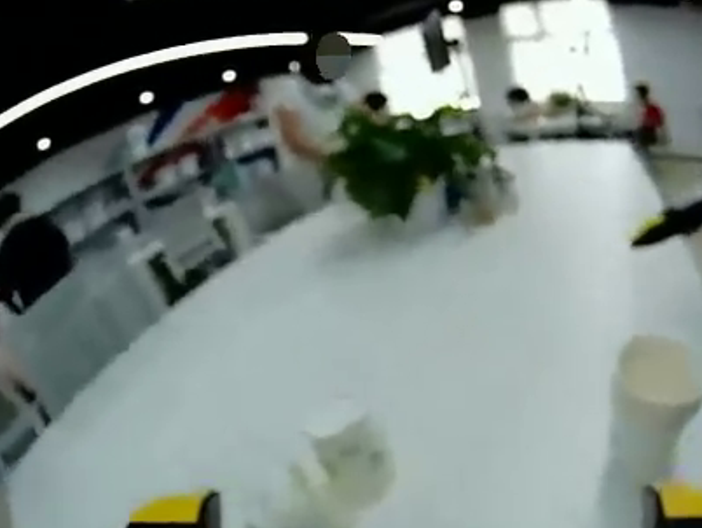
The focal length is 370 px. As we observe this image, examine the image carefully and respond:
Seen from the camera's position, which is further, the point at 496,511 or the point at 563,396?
the point at 563,396

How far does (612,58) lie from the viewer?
3.578m

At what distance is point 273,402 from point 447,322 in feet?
0.843

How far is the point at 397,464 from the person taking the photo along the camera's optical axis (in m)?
0.302

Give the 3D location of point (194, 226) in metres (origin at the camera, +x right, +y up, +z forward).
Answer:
(-1.265, 0.343, 2.816)

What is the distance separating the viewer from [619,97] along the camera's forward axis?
372.8cm

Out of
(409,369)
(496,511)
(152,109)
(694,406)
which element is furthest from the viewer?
(152,109)

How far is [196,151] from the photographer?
508.9cm

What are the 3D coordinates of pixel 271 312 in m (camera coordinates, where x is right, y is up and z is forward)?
(-0.157, -0.089, 0.715)

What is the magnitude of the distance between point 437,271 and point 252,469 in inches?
17.38

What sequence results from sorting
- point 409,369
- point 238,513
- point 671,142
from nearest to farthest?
1. point 238,513
2. point 409,369
3. point 671,142

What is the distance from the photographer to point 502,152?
1.669 meters

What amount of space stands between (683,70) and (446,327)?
5.501 meters

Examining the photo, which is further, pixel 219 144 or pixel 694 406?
pixel 219 144

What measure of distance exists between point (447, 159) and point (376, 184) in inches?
6.46

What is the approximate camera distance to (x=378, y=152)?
71.8 cm

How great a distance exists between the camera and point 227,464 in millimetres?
371

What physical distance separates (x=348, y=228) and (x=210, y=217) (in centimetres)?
220.9

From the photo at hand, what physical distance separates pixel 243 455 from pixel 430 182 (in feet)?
2.107

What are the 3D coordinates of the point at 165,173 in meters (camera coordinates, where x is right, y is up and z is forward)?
(-2.676, 1.373, 4.753)

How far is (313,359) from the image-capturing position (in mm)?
512

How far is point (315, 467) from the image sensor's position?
329 millimetres
